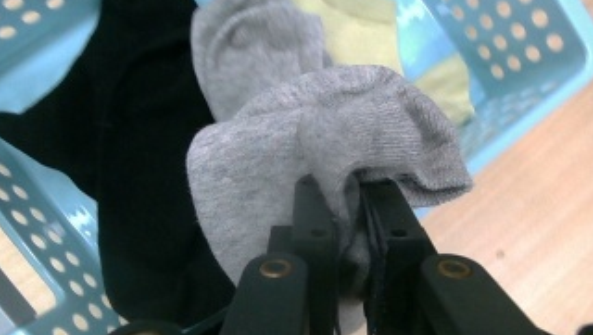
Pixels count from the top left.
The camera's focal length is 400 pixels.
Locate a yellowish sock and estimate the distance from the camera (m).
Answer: column 356, row 21, 0.262 m
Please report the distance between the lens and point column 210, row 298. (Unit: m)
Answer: approximately 0.228 m
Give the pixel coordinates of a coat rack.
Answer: I'd need a view that shows the coat rack, and this one doesn't.
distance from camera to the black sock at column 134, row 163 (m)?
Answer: approximately 0.230 m
